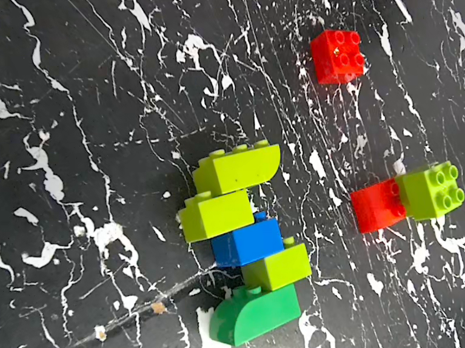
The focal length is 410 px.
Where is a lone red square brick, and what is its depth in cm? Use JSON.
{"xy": [337, 55], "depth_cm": 29.6}
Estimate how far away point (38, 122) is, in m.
0.210
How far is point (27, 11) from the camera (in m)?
0.213
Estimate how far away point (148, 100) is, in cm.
24.1
